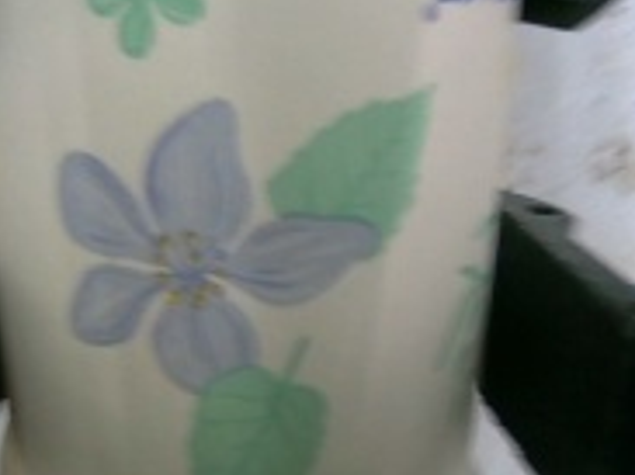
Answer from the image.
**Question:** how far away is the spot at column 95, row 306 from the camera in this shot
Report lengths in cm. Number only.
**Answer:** 7.4

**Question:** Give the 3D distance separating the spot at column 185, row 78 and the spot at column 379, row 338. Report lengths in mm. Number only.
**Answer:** 33

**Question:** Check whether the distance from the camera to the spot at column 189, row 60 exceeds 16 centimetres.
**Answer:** No.

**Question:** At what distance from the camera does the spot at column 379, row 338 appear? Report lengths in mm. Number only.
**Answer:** 79

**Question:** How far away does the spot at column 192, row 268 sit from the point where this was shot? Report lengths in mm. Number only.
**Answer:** 72

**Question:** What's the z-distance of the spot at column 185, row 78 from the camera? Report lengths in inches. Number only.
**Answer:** 2.6

